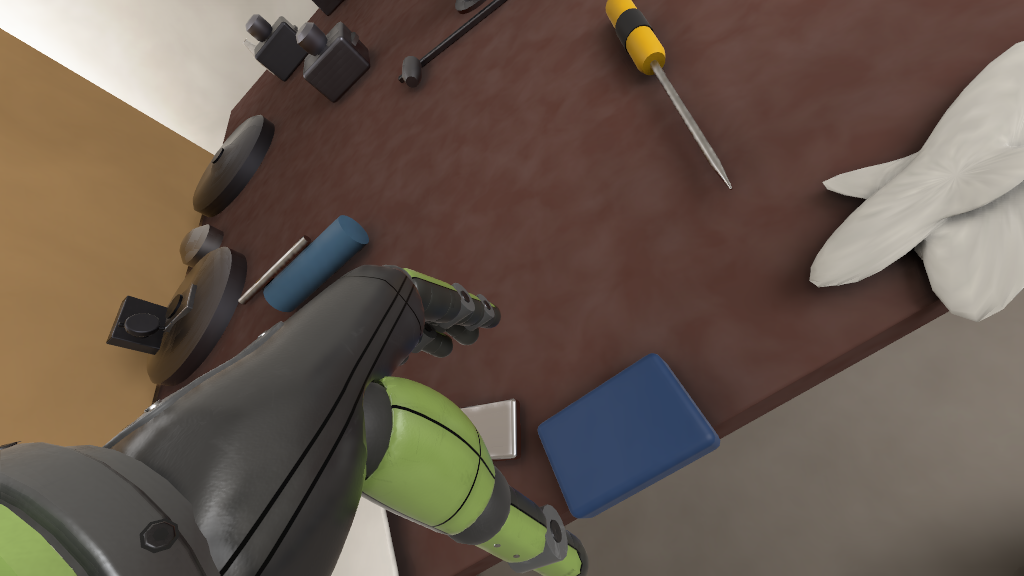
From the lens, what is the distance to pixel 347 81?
97.0 cm

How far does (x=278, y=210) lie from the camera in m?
0.916

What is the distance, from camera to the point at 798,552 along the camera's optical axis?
0.797 m

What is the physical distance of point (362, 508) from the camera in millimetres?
387

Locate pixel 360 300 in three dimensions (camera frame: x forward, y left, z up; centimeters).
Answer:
(11.1, 4.2, -0.3)

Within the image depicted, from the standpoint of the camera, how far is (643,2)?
49.6 cm

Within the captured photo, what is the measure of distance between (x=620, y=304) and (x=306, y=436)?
0.303 m

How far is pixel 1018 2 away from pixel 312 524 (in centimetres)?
49.2

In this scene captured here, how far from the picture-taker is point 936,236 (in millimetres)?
237

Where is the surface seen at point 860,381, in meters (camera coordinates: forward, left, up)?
(0.851, -0.743, -0.199)

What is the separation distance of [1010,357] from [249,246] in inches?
61.75

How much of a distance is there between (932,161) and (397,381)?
1.115 ft

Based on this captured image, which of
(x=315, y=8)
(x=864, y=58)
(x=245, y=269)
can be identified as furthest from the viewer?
(x=315, y=8)

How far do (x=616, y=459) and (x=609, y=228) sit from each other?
0.688 ft

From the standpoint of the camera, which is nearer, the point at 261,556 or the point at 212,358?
the point at 261,556

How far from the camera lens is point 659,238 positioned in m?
0.350

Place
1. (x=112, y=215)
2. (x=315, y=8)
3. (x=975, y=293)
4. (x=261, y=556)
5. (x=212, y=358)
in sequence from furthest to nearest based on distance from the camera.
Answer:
(x=315, y=8)
(x=112, y=215)
(x=212, y=358)
(x=975, y=293)
(x=261, y=556)

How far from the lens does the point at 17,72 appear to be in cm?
125.9

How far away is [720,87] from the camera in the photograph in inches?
14.96

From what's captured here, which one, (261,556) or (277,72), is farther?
(277,72)

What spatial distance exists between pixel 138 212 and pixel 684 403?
1.713 m

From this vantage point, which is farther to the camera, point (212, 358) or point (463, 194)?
point (212, 358)

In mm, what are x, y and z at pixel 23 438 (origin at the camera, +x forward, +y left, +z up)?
(783, 959, -295)
